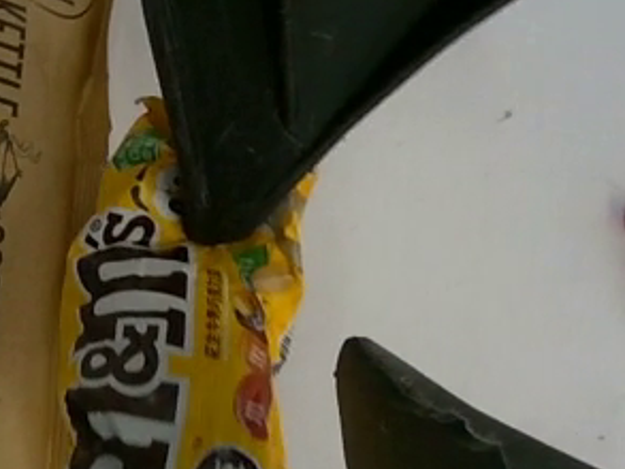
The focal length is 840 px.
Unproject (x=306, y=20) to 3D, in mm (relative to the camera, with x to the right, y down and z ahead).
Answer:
(-2, -39, 156)

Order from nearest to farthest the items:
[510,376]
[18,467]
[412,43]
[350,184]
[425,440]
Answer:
[425,440] < [412,43] < [18,467] < [350,184] < [510,376]

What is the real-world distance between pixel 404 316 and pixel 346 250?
0.045 metres

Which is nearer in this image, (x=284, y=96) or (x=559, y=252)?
(x=284, y=96)

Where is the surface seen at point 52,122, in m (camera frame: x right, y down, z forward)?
(-0.077, -0.034, 0.241)

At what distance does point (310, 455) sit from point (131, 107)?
0.172 metres

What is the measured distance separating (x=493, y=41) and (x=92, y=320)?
0.318m

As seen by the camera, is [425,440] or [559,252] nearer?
[425,440]

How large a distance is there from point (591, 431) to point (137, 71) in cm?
30.9

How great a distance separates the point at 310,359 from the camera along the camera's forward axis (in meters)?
0.375

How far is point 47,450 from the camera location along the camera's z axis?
0.231 metres

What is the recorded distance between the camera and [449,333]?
1.367 feet

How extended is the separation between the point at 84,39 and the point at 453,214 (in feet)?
0.714

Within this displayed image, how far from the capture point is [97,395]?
0.497 feet

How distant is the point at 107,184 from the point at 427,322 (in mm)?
245

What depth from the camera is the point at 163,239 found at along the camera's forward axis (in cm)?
18.3

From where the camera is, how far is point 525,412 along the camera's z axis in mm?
444

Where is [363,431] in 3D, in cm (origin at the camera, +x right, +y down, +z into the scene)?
(0.8, 3.1, 13.4)

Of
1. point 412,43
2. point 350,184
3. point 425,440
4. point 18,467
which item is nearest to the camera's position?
point 425,440

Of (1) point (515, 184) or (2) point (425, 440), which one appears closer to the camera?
(2) point (425, 440)

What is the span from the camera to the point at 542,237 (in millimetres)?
450

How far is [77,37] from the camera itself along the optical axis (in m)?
0.255

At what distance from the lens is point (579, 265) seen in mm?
464
